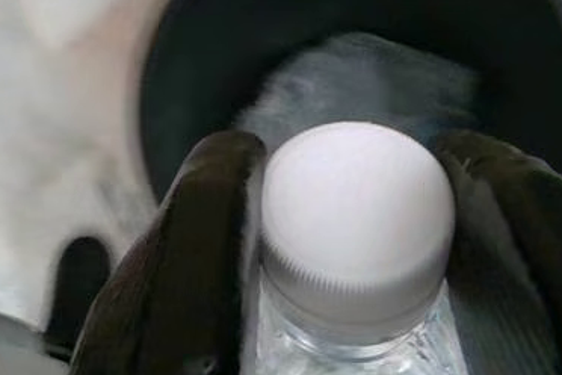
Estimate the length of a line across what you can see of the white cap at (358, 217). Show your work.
True span ≈ 3.2 cm
Edges: (358, 123), (358, 340)
Apparent span = 340 − 123 = 217 px
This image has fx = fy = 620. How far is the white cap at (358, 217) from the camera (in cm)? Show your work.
Distance = focal length × true span ÷ apparent span = 620 × 3.2 ÷ 217 = 9.1 cm
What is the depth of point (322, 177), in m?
0.090
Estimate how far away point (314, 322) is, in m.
0.085
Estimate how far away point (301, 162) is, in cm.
9.2
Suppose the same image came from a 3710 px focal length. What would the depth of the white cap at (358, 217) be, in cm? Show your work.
Distance = focal length × true span ÷ apparent span = 3710 × 3.2 ÷ 217 = 54.7 cm
